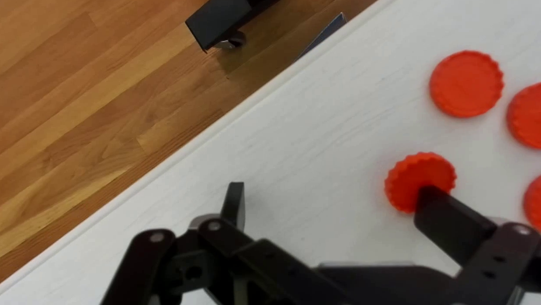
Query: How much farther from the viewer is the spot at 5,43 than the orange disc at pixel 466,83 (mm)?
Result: 719 mm
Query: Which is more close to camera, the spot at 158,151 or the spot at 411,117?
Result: the spot at 411,117
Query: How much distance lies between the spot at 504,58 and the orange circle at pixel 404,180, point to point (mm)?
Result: 74 mm
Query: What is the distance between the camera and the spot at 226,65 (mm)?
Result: 801 mm
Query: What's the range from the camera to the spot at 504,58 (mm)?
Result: 151 mm
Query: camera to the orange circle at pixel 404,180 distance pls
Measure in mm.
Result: 151 mm
